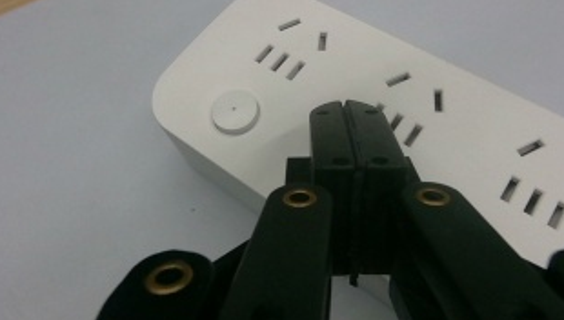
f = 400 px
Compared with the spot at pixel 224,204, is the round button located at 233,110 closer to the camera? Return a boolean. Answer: true
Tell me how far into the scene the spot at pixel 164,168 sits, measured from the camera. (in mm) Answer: 154mm
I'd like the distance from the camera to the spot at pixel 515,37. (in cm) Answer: 15.4cm
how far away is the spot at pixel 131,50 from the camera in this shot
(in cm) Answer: 18.3cm
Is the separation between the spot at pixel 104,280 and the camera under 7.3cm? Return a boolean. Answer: false
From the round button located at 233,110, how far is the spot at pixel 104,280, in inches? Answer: 3.0in
